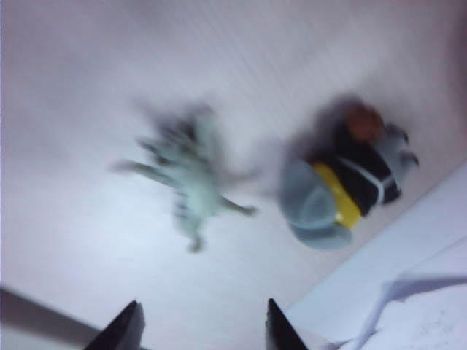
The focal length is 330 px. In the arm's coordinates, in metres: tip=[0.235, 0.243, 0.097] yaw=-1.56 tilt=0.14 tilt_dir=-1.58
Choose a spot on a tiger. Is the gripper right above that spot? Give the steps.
Tiger: pixel (186, 171)
Spot straight below the gripper: (202, 202)
Gap right in the image ≈ -0.005 m
Gap up in the image ≈ 0.015 m
Image right, in the arm's axes = (cos(yaw), sin(yaw)) = (cos(-1.56), sin(-1.56)) = (0.011, -1.000)
Image up, in the arm's axes = (-sin(yaw), cos(yaw)) = (1.000, 0.011)
Move = gap right × image right + gap up × image up = -0.005 × (0.011, -1.000) + 0.015 × (1.000, 0.011) = (0.015, 0.005) m
Goal = tip + move = (0.235, 0.243) + (0.015, 0.005) = (0.250, 0.248) m
Distance to move = √(0.015² + 0.005²) = 0.016 m
Lined up (within 0.02 m)? 0.016 < 0.02, so yes
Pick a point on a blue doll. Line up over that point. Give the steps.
Blue doll: pixel (343, 186)
Spot straight below the gripper: (202, 202)
Gap right in the image ≈ 0.056 m
Gap up in the image ≈ 0.008 m
Image right, in the arm's axes = (cos(yaw), sin(yaw)) = (cos(-1.56), sin(-1.56)) = (0.011, -1.000)
Image up, in the arm's axes = (-sin(yaw), cos(yaw)) = (1.000, 0.011)
Move = gap right × image right + gap up × image up = 0.056 × (0.011, -1.000) + 0.008 × (1.000, 0.011) = (0.009, -0.056) m
Goal = tip + move = (0.235, 0.243) + (0.009, -0.056) = (0.244, 0.187) m
Distance to move = √(0.009² + (-0.056)²) = 0.057 m
Already lined up (within 0.02 m)? 0.057 ≥ 0.02, so no
